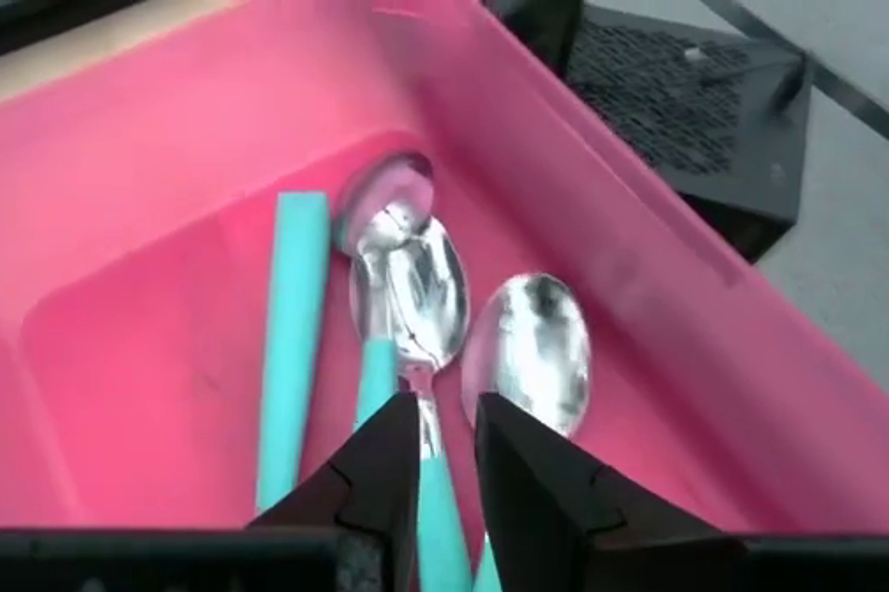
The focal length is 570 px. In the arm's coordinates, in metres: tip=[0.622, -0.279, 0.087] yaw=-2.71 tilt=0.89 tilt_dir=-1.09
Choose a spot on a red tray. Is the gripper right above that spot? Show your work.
Red tray: pixel (36, 249)
Where the gripper would land: (443, 494)
Gap right in the picture ≈ -0.133 m
Gap up in the picture ≈ 0.077 m
Picture right, in the arm's axes = (cos(yaw), sin(yaw)) = (cos(-2.71), sin(-2.71)) = (-0.908, -0.418)
Picture up, in the arm's axes = (-sin(yaw), cos(yaw)) = (0.418, -0.908)
Move = gap right × picture right + gap up × picture up = -0.133 × (-0.908, -0.418) + 0.077 × (0.418, -0.908) = (0.153, -0.014) m
New position = tip + move = (0.622, -0.279) + (0.153, -0.014) = (0.775, -0.293) m
Distance to move = √(0.153² + (-0.014)²) = 0.154 m
Lined up (within 0.02 m)? 0.154 ≥ 0.02, so no
